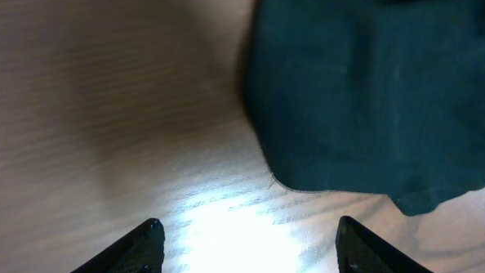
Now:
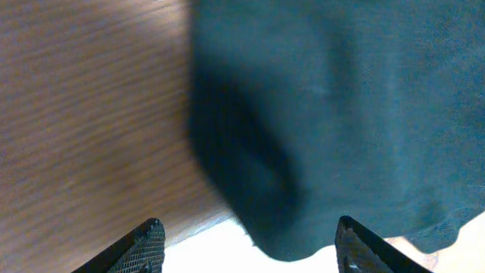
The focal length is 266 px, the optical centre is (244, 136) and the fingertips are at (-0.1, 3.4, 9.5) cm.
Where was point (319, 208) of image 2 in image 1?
[330, 159]
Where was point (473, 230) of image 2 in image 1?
[451, 206]
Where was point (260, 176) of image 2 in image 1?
[288, 129]
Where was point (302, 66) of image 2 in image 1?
[332, 50]
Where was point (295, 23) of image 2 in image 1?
[332, 19]
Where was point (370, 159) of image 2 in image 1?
[374, 126]
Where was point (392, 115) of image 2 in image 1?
[394, 96]
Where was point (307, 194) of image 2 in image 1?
[322, 146]
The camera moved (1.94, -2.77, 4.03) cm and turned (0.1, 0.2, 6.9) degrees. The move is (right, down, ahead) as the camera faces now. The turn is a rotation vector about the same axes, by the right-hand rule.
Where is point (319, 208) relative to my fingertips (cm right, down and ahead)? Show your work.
Match in image 1: (330, 159)
Lens distortion: small
Without the rotation = (330, 159) rotated by (-0.1, -0.2, -6.9) degrees = (331, 149)
Shift in y = 149 - 208 = -59 px
Pixels from centre = 149 - 136 = 13 px
Depth = (focal length × move down - pixels from centre × move ahead) / shift = (266 × (-2.77) - 13 × 4.03) / (-59) = (-736.82 - 52.39) / (-59) = -789.21 / (-59) = 13.4 cm
Right of the camera = (x - centre x) × depth / focal length = (319 - 244) × 13.4 / 266 = 3.8 cm
Down from the camera = (y - centre y) × depth / focal length = (208 - 136) × 13.4 / 266 = 3.6 cm
Offset = (right, down, depth) - fingertips = (3.8, 3.6, 13.4) - (-0.1, 3.4, 9.5) = (3.9, 0.2, 3.9) cm
If I closed now, would that point be between the fingertips? no
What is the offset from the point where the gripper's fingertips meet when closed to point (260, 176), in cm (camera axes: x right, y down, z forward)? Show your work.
Match in image 1: (288, 129)
Lens distortion: small
Without the rotation = (288, 129) rotated by (-0.1, -0.2, -6.9) degrees = (286, 124)
Shift in y = 124 - 176 = -52 px
Pixels from centre = 124 - 136 = -12 px
Depth = (focal length × move down - pixels from centre × move ahead) / shift = (266 × (-2.77) - (-12) × 4.03) / (-52) = (-736.82 - (-48.36)) / (-52) = -688.46 / (-52) = 13.2 cm
Right of the camera = (x - centre x) × depth / focal length = (260 - 244) × 13.2 / 266 = 0.8 cm
Down from the camera = (y - centre y) × depth / focal length = (176 - 136) × 13.2 / 266 = 2.0 cm
Offset = (right, down, depth) - fingertips = (0.8, 2.0, 13.2) - (-0.1, 3.4, 9.5) = (0.9, -1.4, 3.7) cm
If I closed now, would that point be between the fingertips? no
